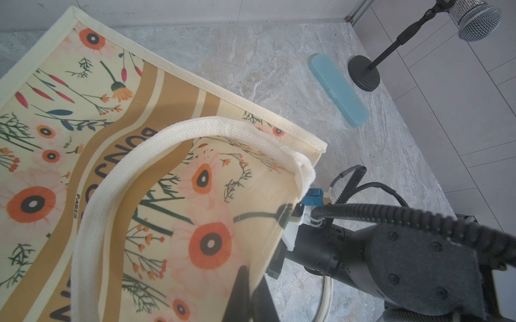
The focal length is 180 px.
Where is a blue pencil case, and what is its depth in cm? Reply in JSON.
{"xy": [339, 89], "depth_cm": 49.5}
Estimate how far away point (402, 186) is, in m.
0.496
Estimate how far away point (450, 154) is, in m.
0.549
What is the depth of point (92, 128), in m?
0.251
